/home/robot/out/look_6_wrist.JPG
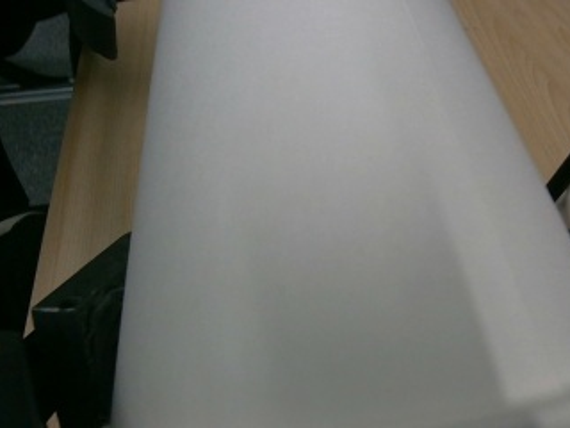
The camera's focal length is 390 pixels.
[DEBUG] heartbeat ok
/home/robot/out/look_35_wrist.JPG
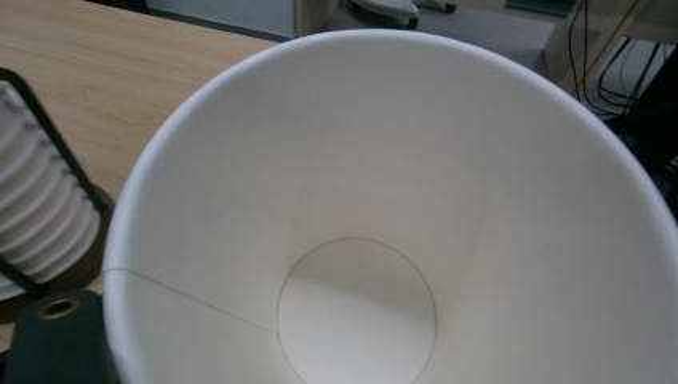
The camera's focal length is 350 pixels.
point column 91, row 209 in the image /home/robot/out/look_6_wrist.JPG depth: 23.2 cm.
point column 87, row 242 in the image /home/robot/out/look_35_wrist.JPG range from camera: 22.4 cm.
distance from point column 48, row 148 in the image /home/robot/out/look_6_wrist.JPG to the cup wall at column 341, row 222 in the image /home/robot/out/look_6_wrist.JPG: 127.0 cm.
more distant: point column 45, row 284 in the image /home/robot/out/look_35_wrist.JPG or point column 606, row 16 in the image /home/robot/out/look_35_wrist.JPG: Point column 606, row 16 in the image /home/robot/out/look_35_wrist.JPG.
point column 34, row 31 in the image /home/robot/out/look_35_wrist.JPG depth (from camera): 42.6 cm.
